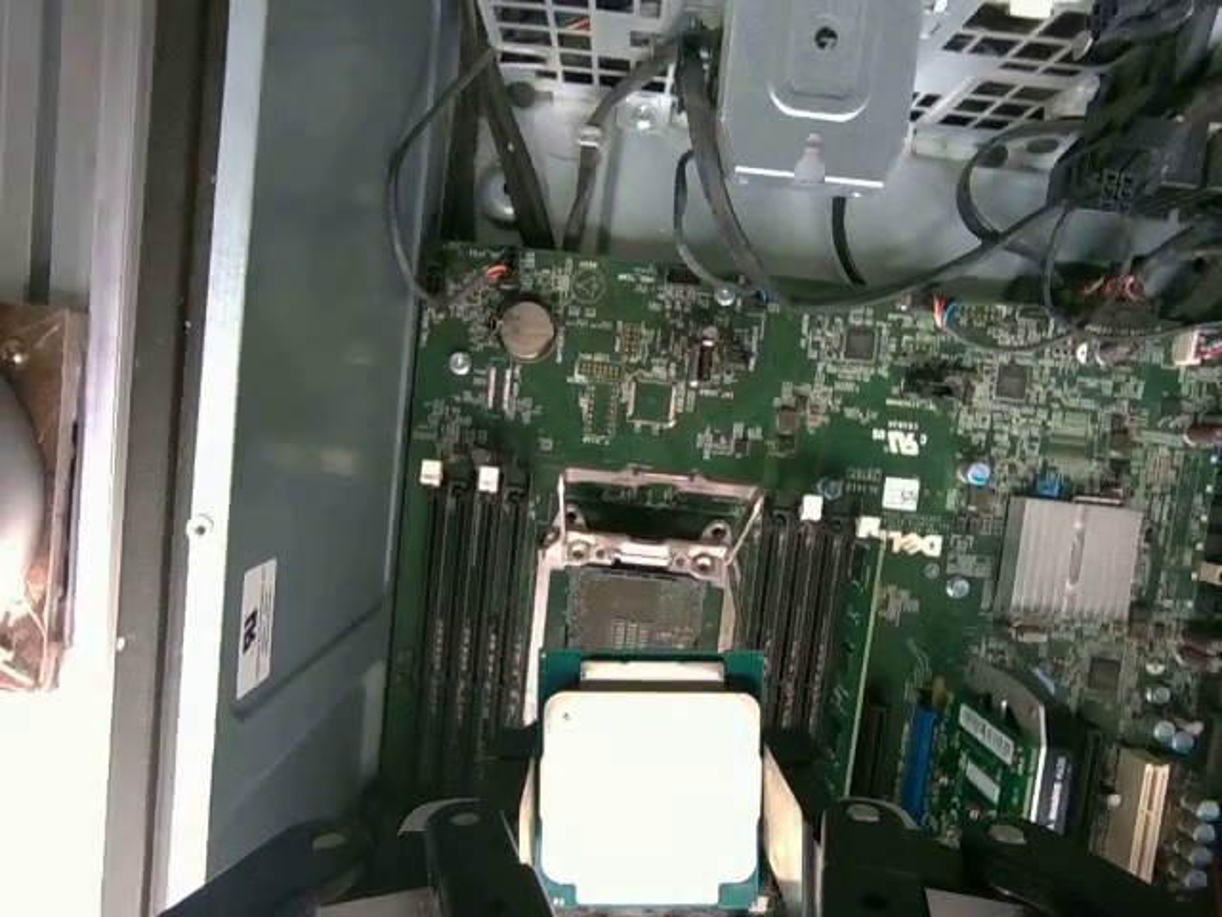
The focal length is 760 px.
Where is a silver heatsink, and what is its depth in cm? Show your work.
Location: (1074, 558)
Edge pixels: (1003, 556), (1134, 569)
Apparent size = sqrt((1134 - 1003)^2 + (569 - 556)^2) = 132 px
Physical size ≈ 4.8 cm
Depth = focal length * physical size / apparent size = 760 * 4.8 / 132 = 27.6 cm
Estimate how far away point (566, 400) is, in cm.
28.6
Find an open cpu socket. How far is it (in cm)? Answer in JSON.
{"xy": [634, 608], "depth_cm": 28.6}
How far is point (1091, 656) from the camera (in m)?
0.292
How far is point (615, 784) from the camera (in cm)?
14.2
